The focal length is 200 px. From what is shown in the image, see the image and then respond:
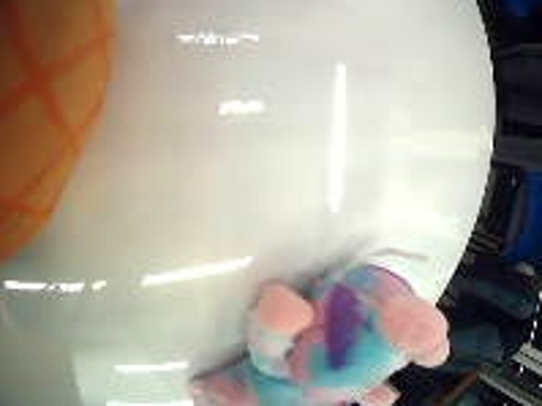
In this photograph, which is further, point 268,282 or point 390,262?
point 390,262

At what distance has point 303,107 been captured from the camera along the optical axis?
3.19 inches

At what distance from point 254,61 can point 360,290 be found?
10.6 centimetres

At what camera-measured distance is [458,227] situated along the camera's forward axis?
17.3 cm

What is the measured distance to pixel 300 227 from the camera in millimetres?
97

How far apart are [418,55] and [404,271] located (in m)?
0.167

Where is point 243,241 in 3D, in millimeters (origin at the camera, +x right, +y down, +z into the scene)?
(-12, 17, 89)

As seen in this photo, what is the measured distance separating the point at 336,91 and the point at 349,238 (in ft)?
0.261

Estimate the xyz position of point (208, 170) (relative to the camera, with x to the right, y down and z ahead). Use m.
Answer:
(-0.024, -0.012, 0.076)

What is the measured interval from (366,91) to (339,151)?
37 mm

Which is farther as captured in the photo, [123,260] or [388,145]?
[388,145]

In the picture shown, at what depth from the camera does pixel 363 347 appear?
0.210 feet

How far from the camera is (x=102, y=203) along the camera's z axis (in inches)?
2.56

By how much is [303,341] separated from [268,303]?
0.077ft

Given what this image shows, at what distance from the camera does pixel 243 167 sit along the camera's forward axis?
8.0 cm

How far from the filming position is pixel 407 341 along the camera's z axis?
0.191 ft

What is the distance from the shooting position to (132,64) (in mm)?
54

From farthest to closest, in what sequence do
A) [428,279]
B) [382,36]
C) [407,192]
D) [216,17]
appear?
[428,279] > [407,192] > [382,36] > [216,17]

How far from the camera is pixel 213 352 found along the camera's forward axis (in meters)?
0.103

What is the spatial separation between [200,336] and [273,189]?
3.51 inches

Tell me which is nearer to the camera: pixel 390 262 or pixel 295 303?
pixel 295 303

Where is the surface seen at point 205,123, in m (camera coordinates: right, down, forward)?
(-0.025, -0.029, 0.071)

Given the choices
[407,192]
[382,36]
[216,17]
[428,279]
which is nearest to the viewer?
[216,17]
